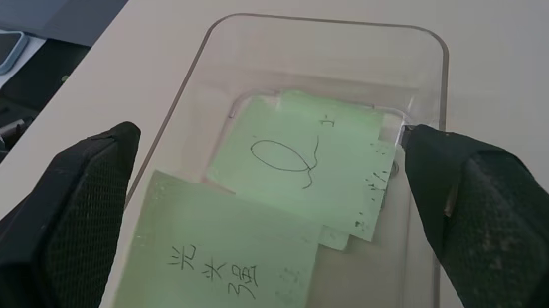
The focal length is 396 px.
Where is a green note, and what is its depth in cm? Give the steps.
Location: (215, 263)
Edges: (134, 240), (309, 284)
Size in the image = sqrt((309 - 134)^2 + (284 - 240)^2) = 180 px
True size: about 7.3 cm
Distance = focal length * true size / size in the image = 396 * 7.3 / 180 = 16.1 cm
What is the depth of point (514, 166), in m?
0.069
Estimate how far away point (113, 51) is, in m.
0.258
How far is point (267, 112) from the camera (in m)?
0.204
